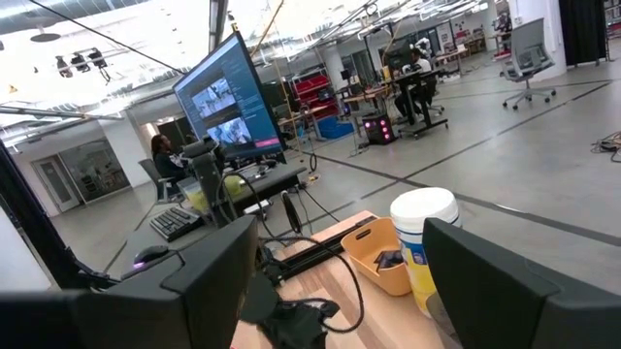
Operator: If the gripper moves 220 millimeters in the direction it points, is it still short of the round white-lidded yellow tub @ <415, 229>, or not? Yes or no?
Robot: yes
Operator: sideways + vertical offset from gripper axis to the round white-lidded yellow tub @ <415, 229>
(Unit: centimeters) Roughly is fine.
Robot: right: 15 centimeters, down: 19 centimeters
